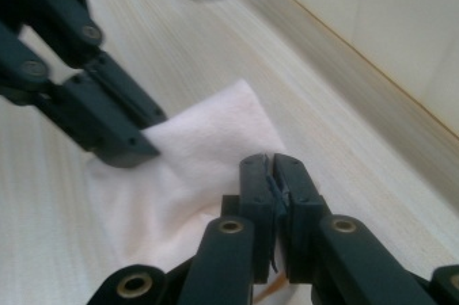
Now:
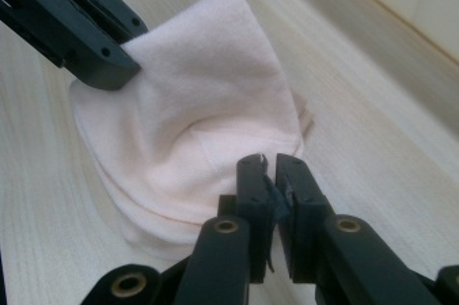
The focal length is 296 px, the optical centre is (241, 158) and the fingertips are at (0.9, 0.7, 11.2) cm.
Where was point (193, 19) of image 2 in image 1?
[204, 110]
